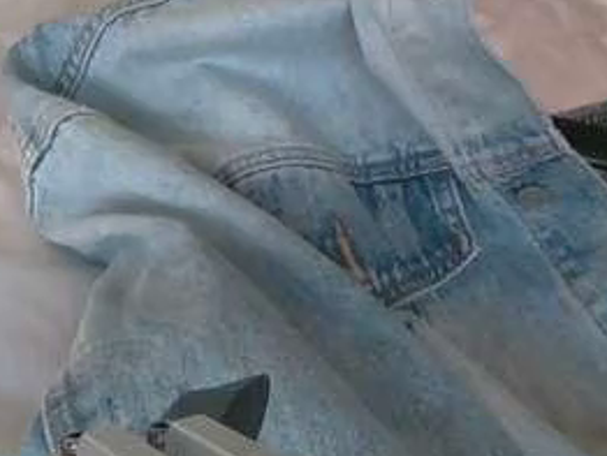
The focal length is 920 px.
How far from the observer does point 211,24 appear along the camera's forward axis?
1.356 feet

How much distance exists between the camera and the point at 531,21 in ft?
2.886

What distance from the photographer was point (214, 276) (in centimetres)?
32.3

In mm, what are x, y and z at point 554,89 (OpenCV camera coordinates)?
(204, -113, 721)

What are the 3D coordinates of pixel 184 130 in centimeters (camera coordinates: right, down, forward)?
(-5.3, -4.5, 42.6)

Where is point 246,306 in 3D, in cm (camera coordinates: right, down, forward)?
(-1.8, 2.6, 31.3)

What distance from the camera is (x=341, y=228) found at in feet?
1.340

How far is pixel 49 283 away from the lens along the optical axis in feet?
1.368

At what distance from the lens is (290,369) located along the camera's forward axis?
0.956 ft

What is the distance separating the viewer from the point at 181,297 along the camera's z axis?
12.46 inches

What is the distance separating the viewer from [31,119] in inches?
15.93

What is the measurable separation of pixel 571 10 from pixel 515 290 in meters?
0.647

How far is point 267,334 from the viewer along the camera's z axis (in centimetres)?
30.2
